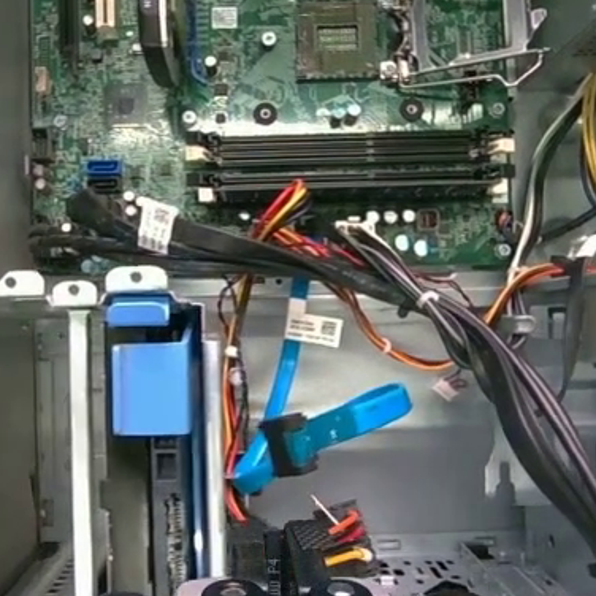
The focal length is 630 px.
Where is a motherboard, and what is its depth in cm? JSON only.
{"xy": [219, 62], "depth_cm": 32.4}
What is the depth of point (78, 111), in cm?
32.4
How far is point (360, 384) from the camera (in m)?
0.335
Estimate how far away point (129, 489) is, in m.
0.184
